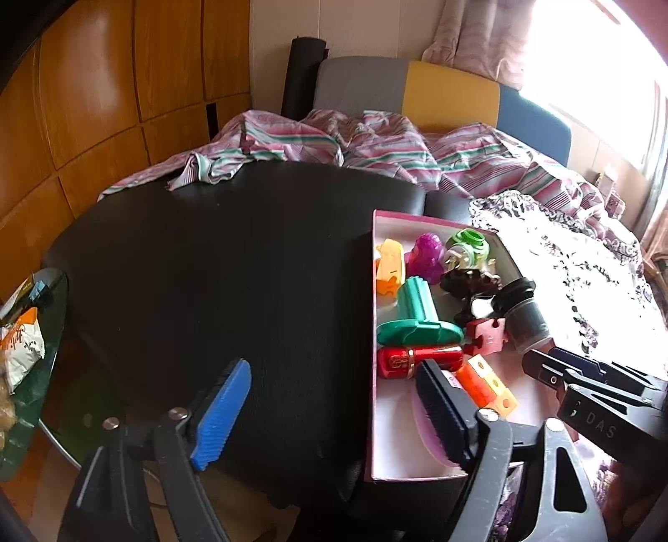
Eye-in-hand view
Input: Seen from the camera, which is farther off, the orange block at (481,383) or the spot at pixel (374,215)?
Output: spot at pixel (374,215)
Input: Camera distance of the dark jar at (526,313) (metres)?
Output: 0.193
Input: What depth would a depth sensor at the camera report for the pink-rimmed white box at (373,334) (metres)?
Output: 0.194
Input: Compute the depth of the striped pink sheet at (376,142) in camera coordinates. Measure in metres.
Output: 0.634
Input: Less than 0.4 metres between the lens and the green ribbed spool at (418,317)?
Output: yep
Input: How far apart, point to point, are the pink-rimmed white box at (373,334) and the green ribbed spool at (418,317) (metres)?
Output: 0.038
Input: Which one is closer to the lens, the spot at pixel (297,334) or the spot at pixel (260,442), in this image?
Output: spot at pixel (260,442)
